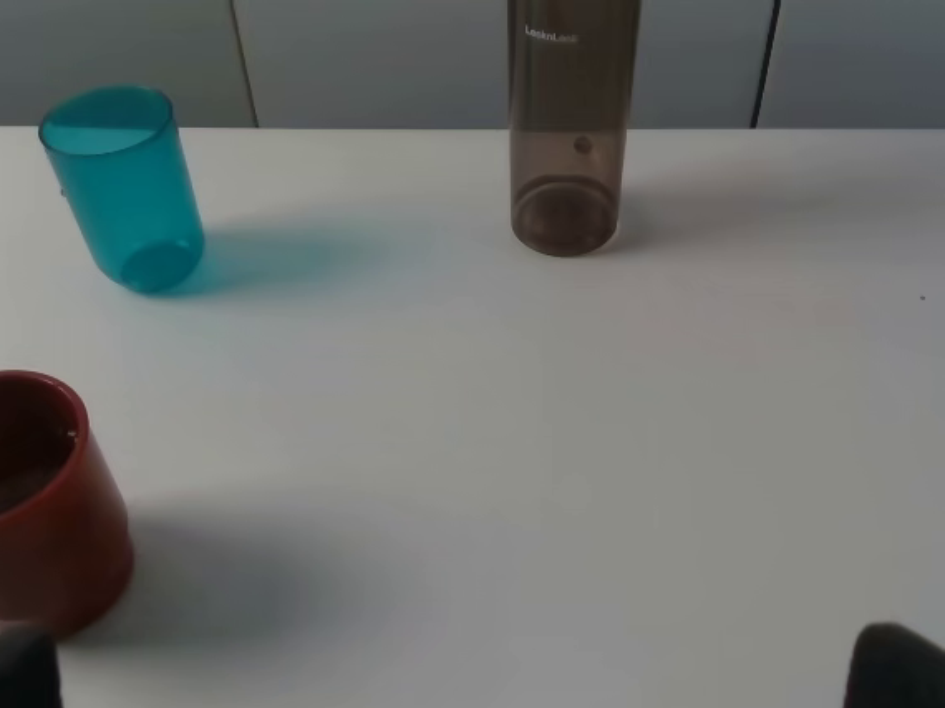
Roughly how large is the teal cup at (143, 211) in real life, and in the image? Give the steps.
True size ≈ 10.9 cm
Edges: (93, 91), (175, 285)
Size in pixels = √((175 - 93)² + (285 - 91)²) = 211 px
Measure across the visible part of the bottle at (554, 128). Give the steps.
True size ≈ 5.9 cm
Edges: (511, 128), (625, 128)
Size in pixels = 625 - 511 = 114 px
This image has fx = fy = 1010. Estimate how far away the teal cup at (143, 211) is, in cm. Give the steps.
Depth = focal length · true size / size in pixels = 1010 · 10.9 / 211 = 52.2 cm
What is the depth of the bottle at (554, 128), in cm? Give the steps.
Depth = focal length · true size / size in pixels = 1010 · 5.9 / 114 = 52.3 cm
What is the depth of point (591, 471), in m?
0.46
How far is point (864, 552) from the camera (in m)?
0.42
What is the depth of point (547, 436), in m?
0.48
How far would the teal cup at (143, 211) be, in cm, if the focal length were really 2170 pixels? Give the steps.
Depth = focal length · true size / size in pixels = 2170 · 10.9 / 211 = 112.1 cm
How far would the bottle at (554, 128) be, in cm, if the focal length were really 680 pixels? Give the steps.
Depth = focal length · true size / size in pixels = 680 · 5.9 / 114 = 35.2 cm
